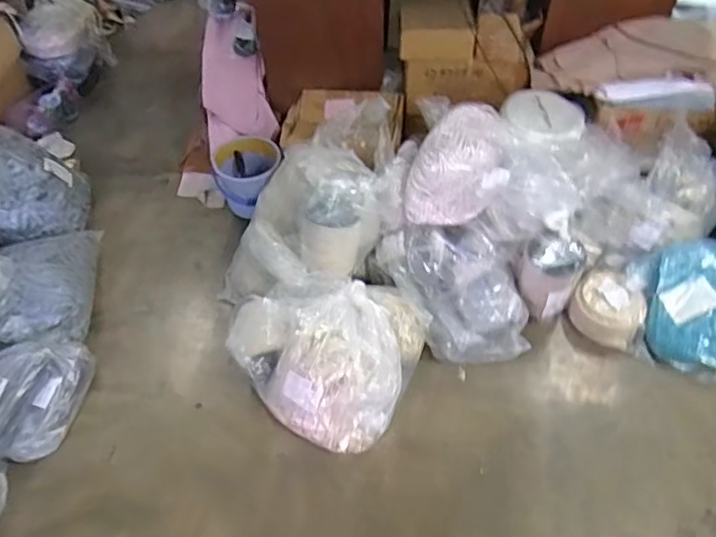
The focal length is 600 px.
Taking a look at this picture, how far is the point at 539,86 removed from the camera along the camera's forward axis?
182.0 centimetres

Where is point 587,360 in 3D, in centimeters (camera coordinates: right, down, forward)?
(60.5, 24.2, 157.7)

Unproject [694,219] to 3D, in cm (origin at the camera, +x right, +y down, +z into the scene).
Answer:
(92.1, -13.3, 163.7)

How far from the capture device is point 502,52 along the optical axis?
5.745 ft

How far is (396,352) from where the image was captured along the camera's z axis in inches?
56.62

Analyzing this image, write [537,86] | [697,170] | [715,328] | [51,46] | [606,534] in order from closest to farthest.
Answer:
[606,534] → [715,328] → [697,170] → [537,86] → [51,46]

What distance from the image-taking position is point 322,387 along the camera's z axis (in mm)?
1355

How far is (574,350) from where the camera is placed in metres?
1.598

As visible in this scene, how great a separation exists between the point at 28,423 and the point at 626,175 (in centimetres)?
164.4

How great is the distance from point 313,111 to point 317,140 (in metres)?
0.273

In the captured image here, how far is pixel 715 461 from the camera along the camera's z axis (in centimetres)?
137.3

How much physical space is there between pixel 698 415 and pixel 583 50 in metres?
1.055

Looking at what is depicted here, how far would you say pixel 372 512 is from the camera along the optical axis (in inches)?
51.89

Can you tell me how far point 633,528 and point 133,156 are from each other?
186.3cm

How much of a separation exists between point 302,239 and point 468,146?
1.665 ft

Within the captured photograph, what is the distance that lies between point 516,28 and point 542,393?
102.0 centimetres

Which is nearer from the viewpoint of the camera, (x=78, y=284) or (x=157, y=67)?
(x=78, y=284)

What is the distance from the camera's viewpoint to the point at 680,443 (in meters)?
1.410

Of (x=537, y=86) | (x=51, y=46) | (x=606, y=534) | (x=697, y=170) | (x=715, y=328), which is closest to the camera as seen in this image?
(x=606, y=534)

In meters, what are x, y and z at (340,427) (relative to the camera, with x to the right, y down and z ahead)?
(-0.040, 0.369, 1.387)

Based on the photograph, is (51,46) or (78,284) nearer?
(78,284)

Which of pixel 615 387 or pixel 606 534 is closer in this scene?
pixel 606 534

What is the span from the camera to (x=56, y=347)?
4.914 ft
